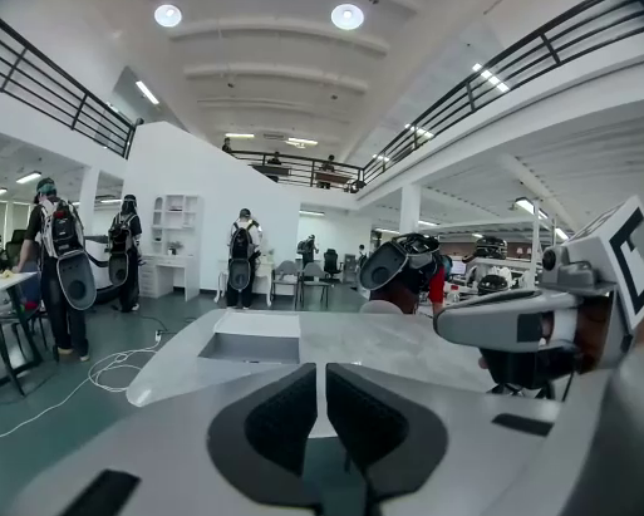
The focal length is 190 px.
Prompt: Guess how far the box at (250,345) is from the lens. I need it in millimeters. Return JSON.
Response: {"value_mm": 468}

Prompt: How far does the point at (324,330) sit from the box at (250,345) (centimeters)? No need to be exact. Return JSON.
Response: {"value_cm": 32}

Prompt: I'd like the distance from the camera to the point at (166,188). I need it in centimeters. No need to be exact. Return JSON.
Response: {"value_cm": 286}

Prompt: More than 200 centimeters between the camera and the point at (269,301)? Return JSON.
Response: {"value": true}

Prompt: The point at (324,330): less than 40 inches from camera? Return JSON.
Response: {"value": true}

